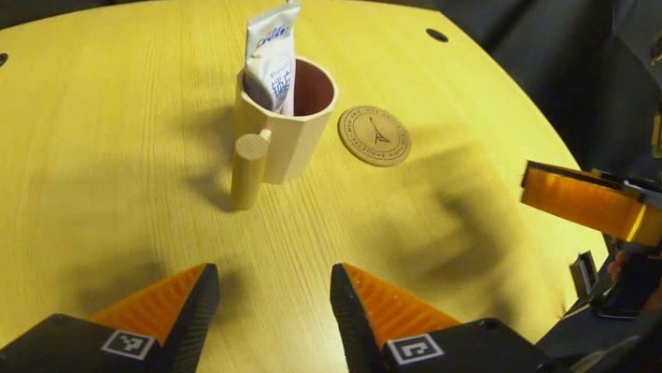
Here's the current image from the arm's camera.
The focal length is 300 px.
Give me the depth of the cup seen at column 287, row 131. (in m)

0.202 meters.

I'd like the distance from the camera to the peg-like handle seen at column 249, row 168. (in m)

0.177 meters.

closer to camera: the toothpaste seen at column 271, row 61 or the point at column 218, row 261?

The toothpaste seen at column 271, row 61.

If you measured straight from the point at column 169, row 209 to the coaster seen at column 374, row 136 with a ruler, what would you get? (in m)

0.237 meters.

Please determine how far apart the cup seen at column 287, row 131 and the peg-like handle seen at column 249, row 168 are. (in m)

0.044 meters.

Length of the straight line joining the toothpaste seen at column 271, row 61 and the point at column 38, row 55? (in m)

0.400 meters.

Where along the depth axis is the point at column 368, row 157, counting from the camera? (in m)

0.321 meters.

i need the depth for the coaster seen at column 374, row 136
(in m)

0.341 meters.

